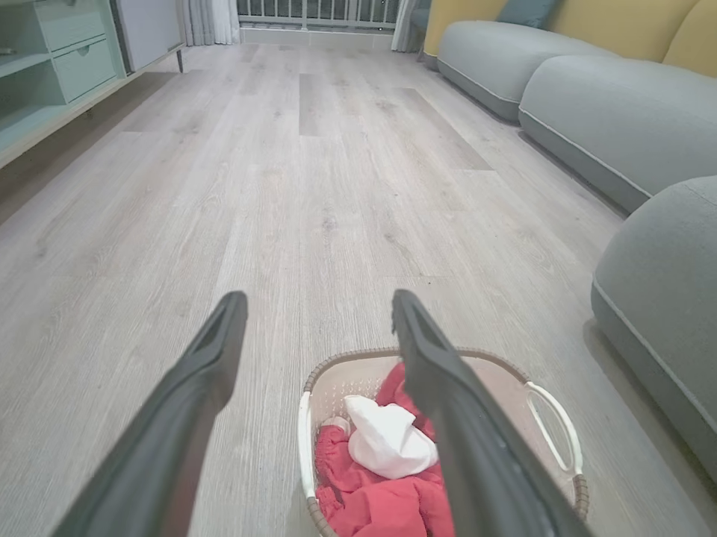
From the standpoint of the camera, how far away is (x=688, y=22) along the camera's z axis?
1599mm

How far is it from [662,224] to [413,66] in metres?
2.958

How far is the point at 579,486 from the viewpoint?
390mm

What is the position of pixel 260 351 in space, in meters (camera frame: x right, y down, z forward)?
(-0.187, 0.156, 0.677)

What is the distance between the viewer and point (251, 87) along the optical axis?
85.37 inches

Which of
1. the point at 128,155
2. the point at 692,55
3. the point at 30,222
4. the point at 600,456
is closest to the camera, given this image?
the point at 600,456

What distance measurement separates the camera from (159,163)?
1256 millimetres

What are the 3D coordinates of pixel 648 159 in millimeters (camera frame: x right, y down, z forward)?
(851, -321, 1099)

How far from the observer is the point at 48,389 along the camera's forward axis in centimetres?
56.8

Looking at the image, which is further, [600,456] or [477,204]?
[477,204]

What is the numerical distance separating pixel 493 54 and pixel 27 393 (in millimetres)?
2339

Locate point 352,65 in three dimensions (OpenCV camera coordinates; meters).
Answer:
(-0.059, -1.696, 2.961)

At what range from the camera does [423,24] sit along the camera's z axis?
3.380 metres

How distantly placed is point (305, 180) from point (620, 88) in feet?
3.591

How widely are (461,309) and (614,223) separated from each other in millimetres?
718

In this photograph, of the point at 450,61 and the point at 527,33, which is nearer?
the point at 527,33

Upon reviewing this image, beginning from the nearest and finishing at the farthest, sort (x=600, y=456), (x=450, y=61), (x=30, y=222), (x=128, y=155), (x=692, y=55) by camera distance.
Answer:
(x=600, y=456) < (x=30, y=222) < (x=128, y=155) < (x=692, y=55) < (x=450, y=61)

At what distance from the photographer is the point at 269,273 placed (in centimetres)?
85.1

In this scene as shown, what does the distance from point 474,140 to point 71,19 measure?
5.353 feet

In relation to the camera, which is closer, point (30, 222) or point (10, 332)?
point (10, 332)

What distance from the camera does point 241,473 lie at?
20.15 inches

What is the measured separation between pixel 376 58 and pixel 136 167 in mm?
2734

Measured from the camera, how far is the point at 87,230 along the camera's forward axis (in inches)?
35.97
